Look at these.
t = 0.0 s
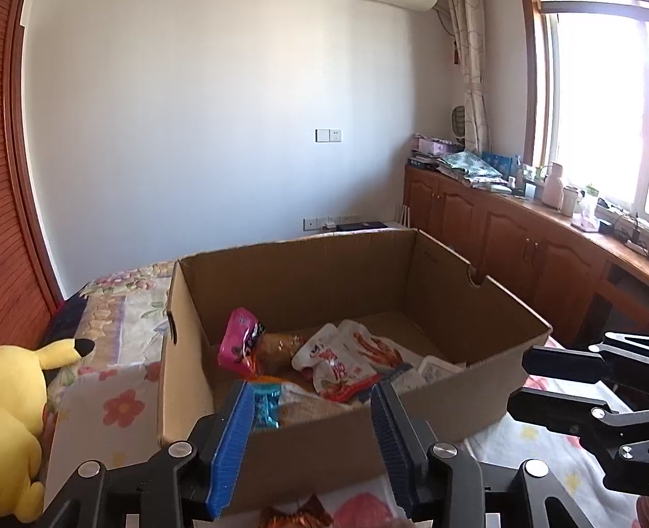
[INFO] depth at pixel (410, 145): 192 centimeters
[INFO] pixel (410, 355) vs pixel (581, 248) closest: Pixel (410, 355)
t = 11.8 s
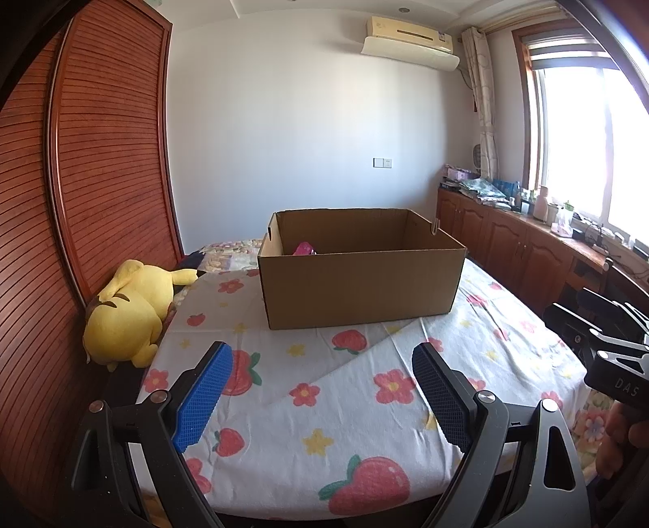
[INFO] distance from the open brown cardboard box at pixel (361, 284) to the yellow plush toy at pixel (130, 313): 52 centimeters
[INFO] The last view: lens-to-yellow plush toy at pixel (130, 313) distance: 45 centimeters
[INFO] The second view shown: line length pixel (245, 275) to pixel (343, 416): 33 centimeters
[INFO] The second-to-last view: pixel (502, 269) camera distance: 134 centimeters
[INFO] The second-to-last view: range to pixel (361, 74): 163 centimeters
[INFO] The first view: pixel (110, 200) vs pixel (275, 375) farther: Pixel (110, 200)
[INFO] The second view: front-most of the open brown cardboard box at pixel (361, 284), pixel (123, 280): The open brown cardboard box at pixel (361, 284)
